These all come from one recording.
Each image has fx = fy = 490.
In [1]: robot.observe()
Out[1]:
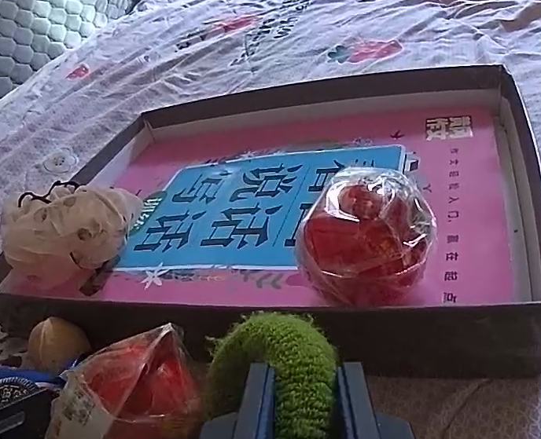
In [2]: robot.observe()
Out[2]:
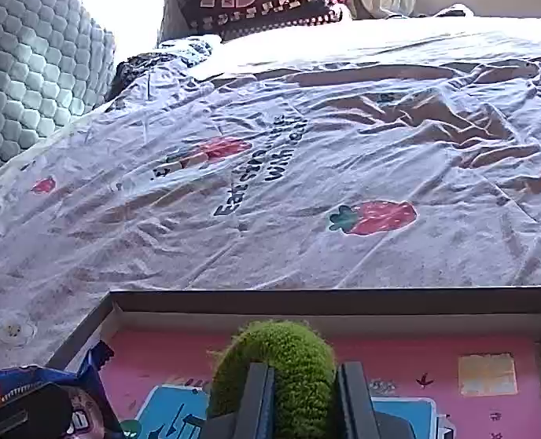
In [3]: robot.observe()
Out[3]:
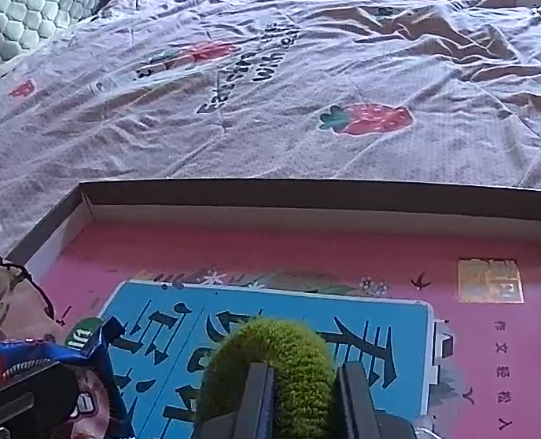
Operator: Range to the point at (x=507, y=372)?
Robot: Seen from the camera, the point at (x=507, y=372) lies at a depth of 172 mm.
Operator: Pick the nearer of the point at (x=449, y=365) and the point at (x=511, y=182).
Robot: Depth-wise, of the point at (x=449, y=365) and the point at (x=511, y=182), the nearer is the point at (x=449, y=365).
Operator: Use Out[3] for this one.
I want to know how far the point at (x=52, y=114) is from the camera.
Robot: The distance between the lens and the point at (x=52, y=114) is 479 mm.
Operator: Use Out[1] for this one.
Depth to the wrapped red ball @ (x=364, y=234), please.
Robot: From where the picture was taken, the wrapped red ball @ (x=364, y=234) is about 156 mm away.
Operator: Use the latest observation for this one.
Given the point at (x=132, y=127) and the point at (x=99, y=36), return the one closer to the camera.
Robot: Between the point at (x=132, y=127) and the point at (x=99, y=36), the lens is nearest to the point at (x=132, y=127).
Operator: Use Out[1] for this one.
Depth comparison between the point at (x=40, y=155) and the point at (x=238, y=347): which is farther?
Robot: Looking at the point at (x=40, y=155) and the point at (x=238, y=347), the one further back is the point at (x=40, y=155).
